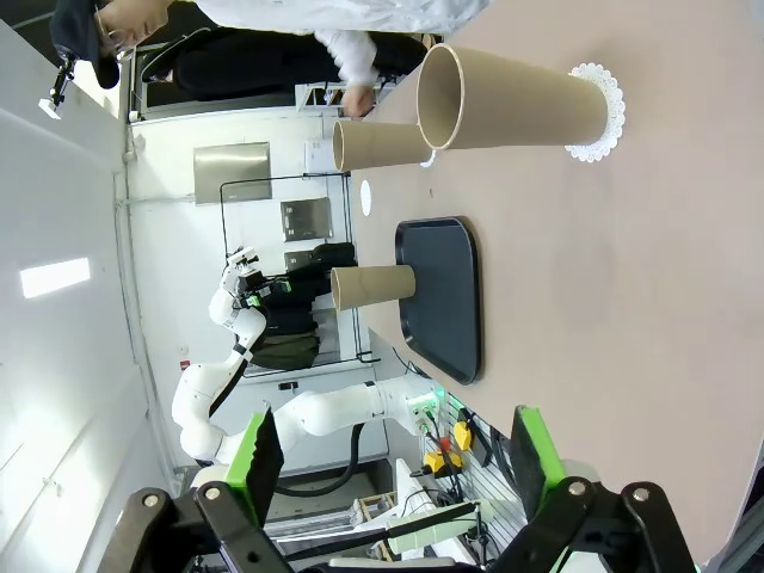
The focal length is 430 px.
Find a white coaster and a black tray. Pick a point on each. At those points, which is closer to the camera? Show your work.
White coaster: at (592, 72), depth ≈ 33.4 cm
Black tray: at (442, 327), depth ≈ 75.6 cm
Compare the depths: 33.4 < 75.6
Closer: white coaster
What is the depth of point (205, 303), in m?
4.301
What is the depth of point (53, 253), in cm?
228.5
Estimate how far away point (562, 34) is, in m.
0.355
